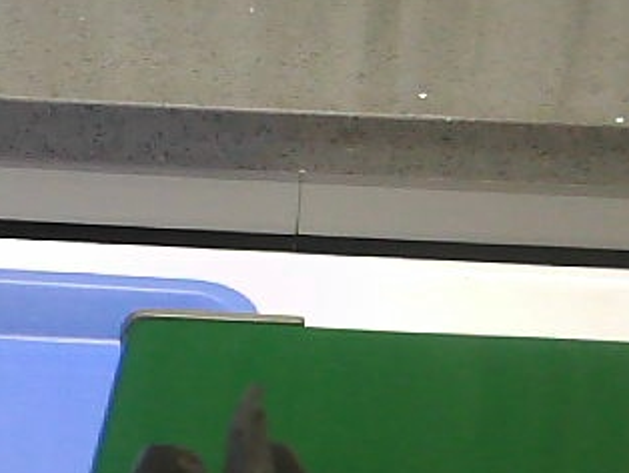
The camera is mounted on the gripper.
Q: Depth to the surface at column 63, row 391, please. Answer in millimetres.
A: Roughly 481 mm
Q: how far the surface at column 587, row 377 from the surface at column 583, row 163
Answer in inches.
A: Roughly 8.3 in
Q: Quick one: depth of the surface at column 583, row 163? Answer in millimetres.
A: Roughly 594 mm
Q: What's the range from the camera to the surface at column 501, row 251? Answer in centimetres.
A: Roughly 63.0 cm
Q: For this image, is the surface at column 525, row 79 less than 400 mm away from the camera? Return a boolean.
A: False
